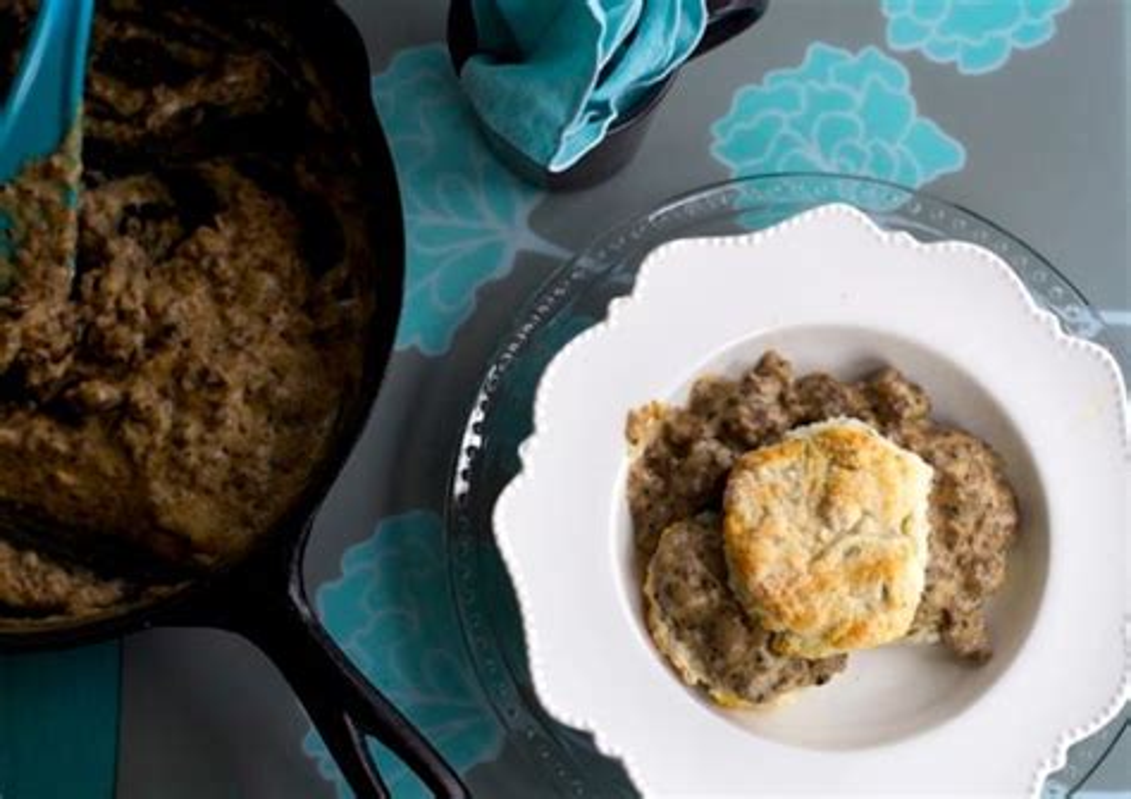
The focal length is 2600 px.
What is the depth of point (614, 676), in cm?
80.2
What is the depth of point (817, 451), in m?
0.81
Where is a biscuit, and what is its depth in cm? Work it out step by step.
Pixel: (829, 537)
Endpoints: (829, 420), (829, 654)
Span in the image = 654 - 420 = 234 px
Real span ≈ 7.2 cm
Distance = focal length · real span / span in the image = 2600 · 7.2 / 234 = 80.0 cm
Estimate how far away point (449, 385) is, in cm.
86.0
